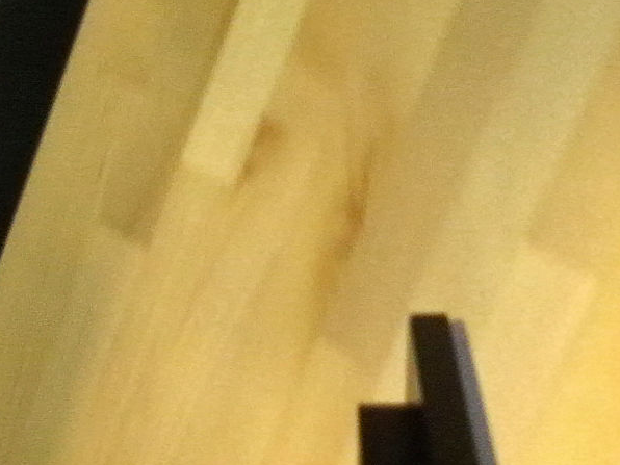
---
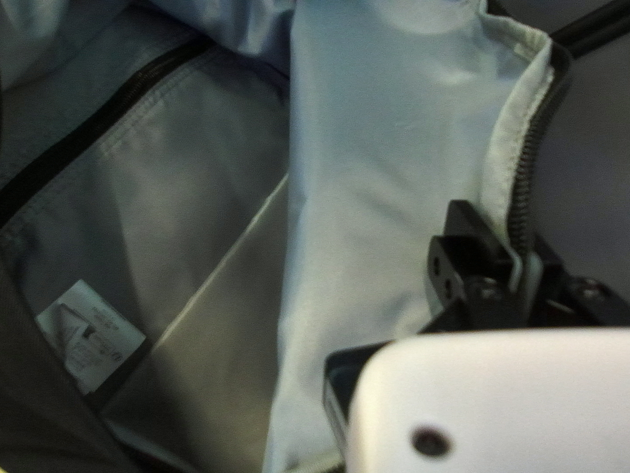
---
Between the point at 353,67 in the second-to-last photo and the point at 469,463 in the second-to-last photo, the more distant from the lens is the point at 353,67 in the second-to-last photo.
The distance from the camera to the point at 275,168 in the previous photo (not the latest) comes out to 40 centimeters.
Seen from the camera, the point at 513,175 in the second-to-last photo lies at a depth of 36 centimeters.
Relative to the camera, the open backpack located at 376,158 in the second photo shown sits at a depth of 20 centimeters.
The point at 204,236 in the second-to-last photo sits 42 centimeters from the camera.
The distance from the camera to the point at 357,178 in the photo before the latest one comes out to 39 centimeters.
